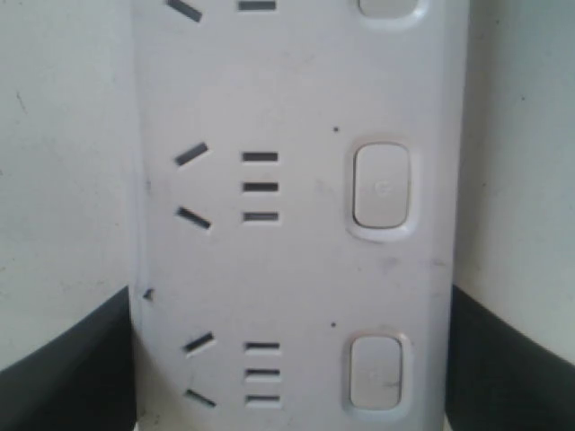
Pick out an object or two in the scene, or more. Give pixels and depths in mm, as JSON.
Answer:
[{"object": "power strip", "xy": [296, 260], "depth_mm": 77}]

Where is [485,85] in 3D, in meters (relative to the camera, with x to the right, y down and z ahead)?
(0.046, -0.025, 0.103)

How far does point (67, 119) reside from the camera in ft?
0.355

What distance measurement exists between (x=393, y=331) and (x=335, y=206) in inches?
0.97

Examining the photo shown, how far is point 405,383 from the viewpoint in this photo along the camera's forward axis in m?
0.079

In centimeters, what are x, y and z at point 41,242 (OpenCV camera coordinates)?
(-6.4, 1.2, 11.6)

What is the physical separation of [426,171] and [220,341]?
0.046 m

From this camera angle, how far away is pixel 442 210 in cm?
7.4

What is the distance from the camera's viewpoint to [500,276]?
4.30 inches

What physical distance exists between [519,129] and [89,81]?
0.102m

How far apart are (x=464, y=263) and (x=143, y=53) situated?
8.8cm

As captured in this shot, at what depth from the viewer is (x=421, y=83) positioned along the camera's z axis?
7.1cm

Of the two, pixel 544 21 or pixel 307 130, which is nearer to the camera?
pixel 307 130

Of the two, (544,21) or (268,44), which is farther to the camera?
(544,21)

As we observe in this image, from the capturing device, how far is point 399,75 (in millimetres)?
71

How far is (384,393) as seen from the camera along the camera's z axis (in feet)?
0.262

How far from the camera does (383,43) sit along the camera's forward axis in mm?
71
